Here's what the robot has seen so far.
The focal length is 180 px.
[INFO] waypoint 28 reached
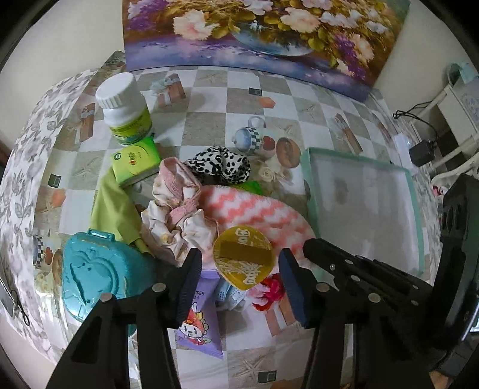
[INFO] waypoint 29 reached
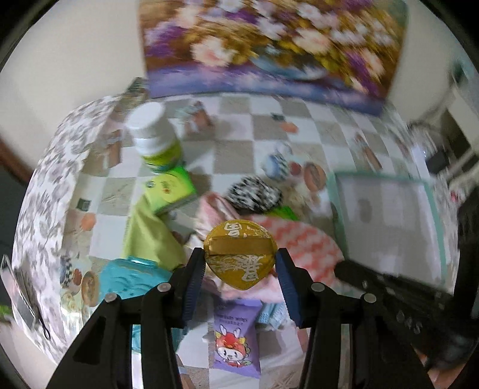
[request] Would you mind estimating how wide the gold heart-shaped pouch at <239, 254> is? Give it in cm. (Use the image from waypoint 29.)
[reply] Edge to edge, the gold heart-shaped pouch at <239, 254> spans 5.1 cm.
